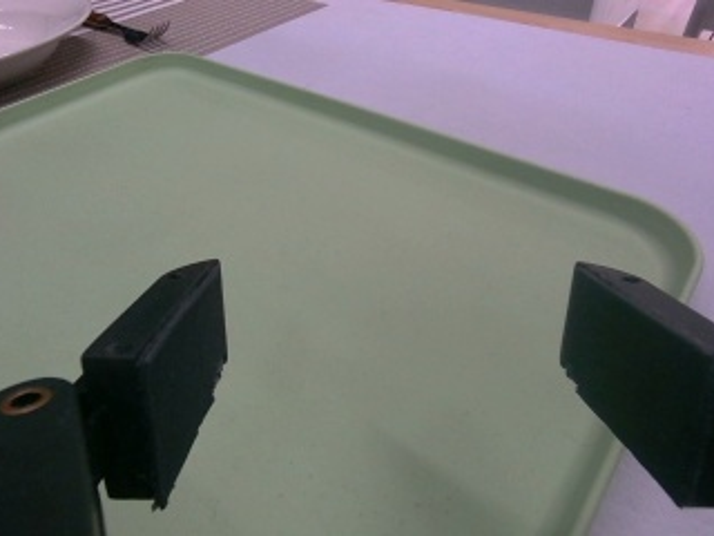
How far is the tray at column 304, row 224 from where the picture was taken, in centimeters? About 22.6 centimeters.
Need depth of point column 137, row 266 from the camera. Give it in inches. It's about 8.3 inches away.
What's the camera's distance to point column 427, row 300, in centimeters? It's 19.1 centimeters away.
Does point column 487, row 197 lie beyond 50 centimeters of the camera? nope
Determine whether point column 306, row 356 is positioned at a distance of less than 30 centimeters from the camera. yep
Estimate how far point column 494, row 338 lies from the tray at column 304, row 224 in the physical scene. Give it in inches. My estimate is 3.9 inches.
